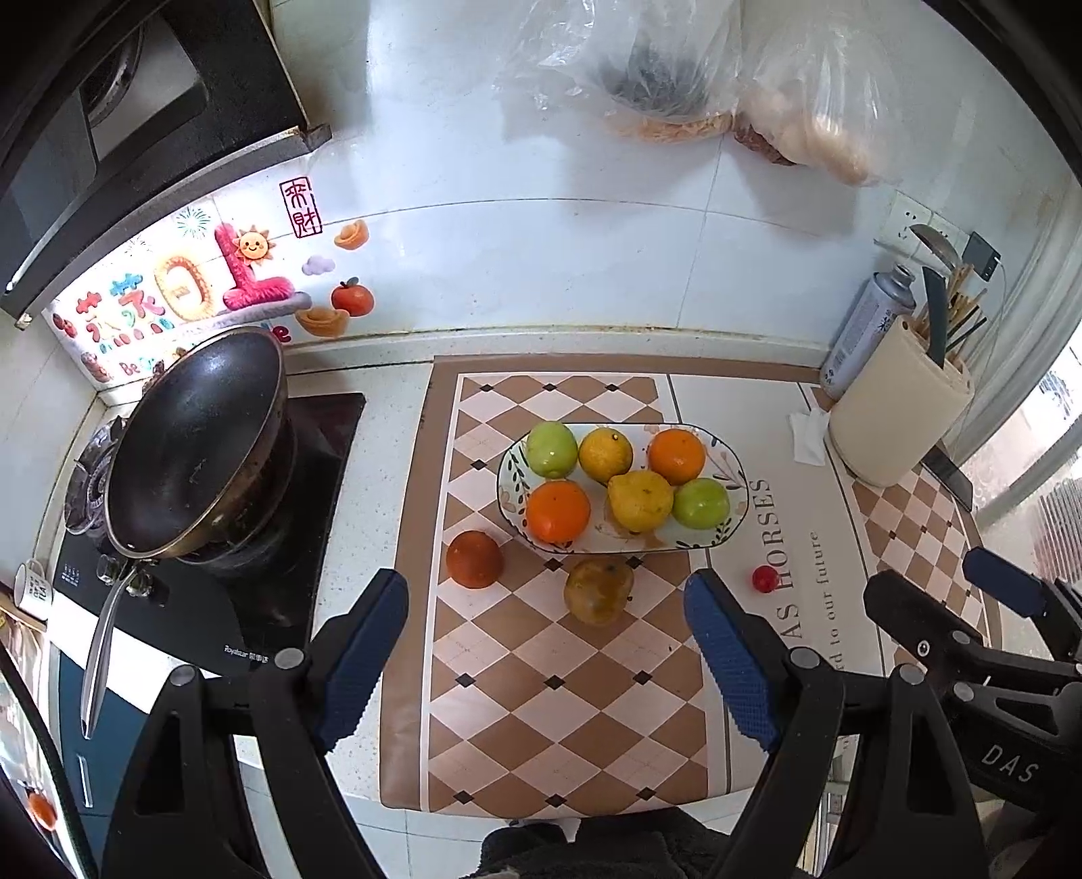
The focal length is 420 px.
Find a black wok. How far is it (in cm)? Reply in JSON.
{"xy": [197, 453], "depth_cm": 41.1}
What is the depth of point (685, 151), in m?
0.33
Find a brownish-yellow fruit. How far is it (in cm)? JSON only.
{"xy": [599, 590], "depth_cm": 33.8}
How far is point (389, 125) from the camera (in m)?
0.30
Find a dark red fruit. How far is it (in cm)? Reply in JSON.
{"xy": [475, 557], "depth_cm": 36.6}
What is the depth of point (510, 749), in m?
0.31
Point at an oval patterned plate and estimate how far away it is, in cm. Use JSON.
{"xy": [738, 487], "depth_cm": 43.4}
